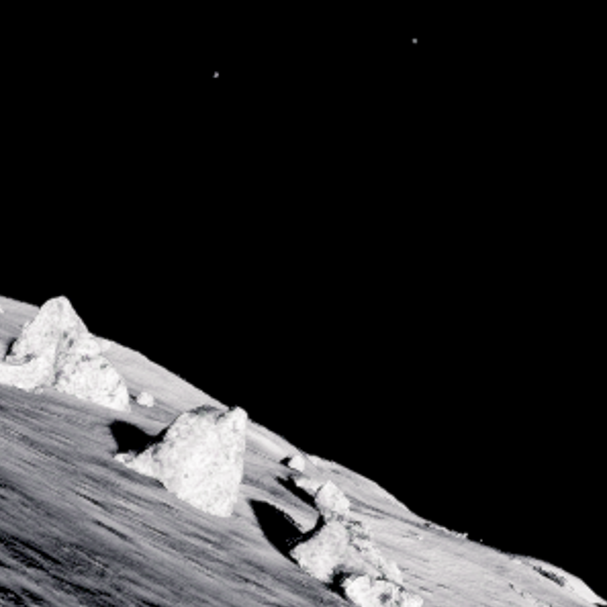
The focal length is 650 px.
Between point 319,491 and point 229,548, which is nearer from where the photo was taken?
point 229,548

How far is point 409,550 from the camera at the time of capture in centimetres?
4257

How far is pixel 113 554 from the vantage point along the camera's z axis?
13103 mm

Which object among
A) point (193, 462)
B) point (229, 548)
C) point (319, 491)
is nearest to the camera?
point (229, 548)

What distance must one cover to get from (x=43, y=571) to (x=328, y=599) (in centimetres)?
1540

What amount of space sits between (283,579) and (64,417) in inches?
734

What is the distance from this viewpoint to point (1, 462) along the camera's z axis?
16228 millimetres

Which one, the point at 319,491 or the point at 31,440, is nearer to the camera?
the point at 31,440

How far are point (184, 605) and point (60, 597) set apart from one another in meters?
4.34

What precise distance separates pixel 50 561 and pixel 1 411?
61.0ft

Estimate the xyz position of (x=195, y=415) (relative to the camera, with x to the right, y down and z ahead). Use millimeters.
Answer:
(-5035, 5255, 29062)

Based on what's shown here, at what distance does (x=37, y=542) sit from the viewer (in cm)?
1072

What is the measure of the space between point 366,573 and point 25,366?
91.0 feet

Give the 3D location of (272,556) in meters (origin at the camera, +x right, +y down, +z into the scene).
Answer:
(-1.28, 10.06, 24.90)

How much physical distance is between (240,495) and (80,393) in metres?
20.0

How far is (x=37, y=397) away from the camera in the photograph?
40498 millimetres

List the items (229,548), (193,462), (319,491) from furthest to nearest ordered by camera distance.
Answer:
1. (319,491)
2. (193,462)
3. (229,548)

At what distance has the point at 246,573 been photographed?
1979cm

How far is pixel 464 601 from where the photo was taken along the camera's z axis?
3542 cm

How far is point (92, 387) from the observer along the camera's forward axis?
48.7 metres

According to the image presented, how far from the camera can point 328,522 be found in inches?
1072

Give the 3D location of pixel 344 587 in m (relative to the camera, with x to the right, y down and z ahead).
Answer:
(1.43, 10.66, 23.76)
